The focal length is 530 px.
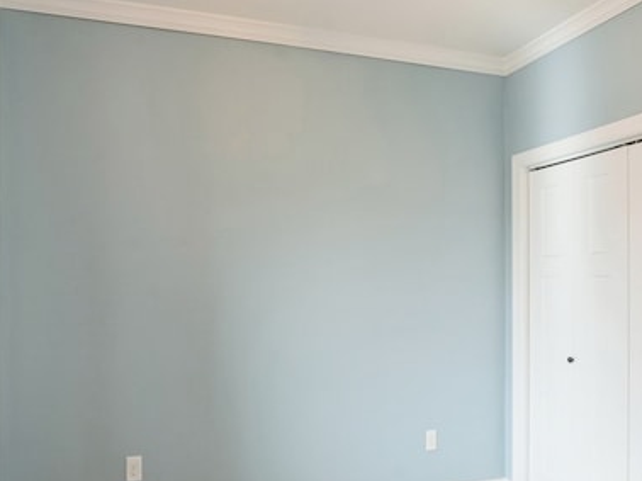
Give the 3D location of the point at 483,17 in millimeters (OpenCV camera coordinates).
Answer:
(806, -1108, 2755)

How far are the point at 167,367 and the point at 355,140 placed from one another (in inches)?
61.1

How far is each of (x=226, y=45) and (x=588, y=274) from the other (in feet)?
7.04

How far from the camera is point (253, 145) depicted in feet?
8.94

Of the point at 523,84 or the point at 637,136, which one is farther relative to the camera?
the point at 523,84

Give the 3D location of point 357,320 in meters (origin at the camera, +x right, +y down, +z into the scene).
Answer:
(0.19, 0.44, 2.87)

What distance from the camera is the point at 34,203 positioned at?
236cm

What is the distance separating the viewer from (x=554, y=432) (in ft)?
9.35

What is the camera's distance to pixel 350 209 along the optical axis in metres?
2.90

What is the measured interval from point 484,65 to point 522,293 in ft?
4.43

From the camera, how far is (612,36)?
2.58 metres

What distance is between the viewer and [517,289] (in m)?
3.09

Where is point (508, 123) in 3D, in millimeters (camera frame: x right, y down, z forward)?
(1108, -689, 3241)

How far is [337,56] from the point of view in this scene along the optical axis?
9.57 ft

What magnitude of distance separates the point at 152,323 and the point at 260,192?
85 cm

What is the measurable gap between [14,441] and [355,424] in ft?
5.48

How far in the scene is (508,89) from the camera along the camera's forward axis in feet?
10.7

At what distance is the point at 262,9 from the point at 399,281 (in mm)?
1570

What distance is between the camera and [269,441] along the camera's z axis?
8.71 feet
